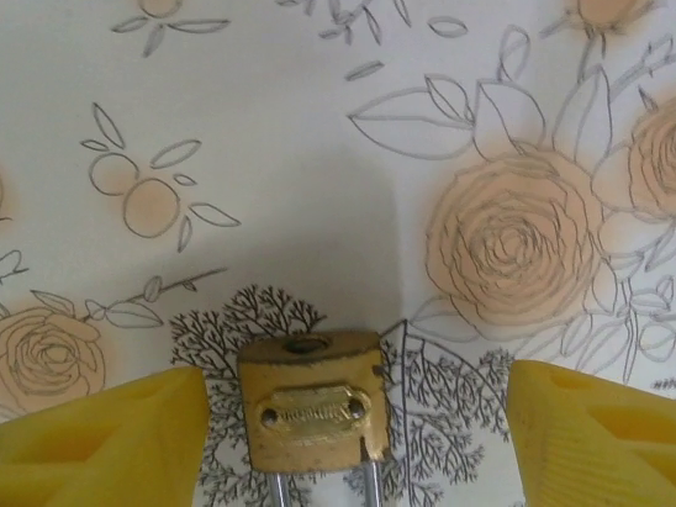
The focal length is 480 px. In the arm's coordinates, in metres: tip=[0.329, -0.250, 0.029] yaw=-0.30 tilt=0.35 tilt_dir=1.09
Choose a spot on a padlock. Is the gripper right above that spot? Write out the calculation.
Padlock: at (313, 401)
Going straight down, the gripper lands at: (353, 382)
Error right in the picture ≈ -0.008 m
Error up in the picture ≈ -0.004 m
Picture right, in the arm's axes = (cos(yaw), sin(yaw)) = (cos(-0.30), sin(-0.30)) = (0.955, -0.296)
Picture up, in the arm's axes = (-sin(yaw), cos(yaw)) = (0.296, 0.955)
Move = error right × picture right + error up × picture up = -0.008 × (0.955, -0.296) + (-0.004) × (0.296, 0.955) = (-0.009, -0.001) m
Goal = tip + move = (0.329, -0.250) + (-0.009, -0.001) = (0.320, -0.251) m
Distance to move = √((-0.009)² + (-0.001)²) = 0.009 m
Lined up (within 0.02 m)? 0.009 < 0.02, so yes
